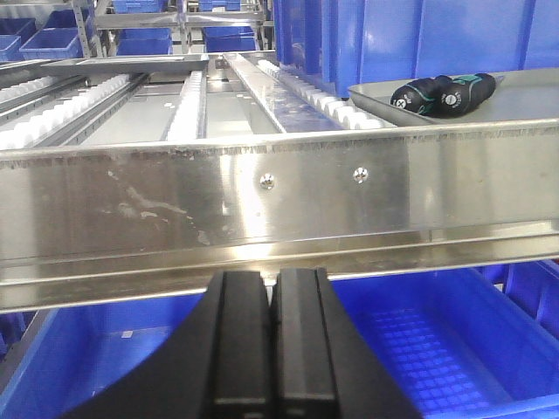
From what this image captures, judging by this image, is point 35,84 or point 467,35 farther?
point 35,84

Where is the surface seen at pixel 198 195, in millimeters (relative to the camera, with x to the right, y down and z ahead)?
(-40, 3, 240)

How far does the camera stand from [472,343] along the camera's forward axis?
815 mm

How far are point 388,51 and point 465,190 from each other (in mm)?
276

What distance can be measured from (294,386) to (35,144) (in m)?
0.408

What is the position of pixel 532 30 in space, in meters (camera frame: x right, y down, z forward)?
(0.304, -0.186, 0.502)

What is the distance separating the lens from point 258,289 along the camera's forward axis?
10.1 centimetres

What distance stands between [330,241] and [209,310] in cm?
18.0

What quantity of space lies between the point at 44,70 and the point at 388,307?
34.21 inches

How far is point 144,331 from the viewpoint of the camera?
904 millimetres

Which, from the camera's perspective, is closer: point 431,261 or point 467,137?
point 467,137

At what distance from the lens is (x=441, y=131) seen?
250mm

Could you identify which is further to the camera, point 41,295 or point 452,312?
point 452,312

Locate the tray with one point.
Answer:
(524, 98)

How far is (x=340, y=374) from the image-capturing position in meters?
0.073

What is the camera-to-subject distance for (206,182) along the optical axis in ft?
0.784

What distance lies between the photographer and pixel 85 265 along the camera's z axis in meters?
0.252

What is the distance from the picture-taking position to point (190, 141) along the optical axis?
0.232 meters
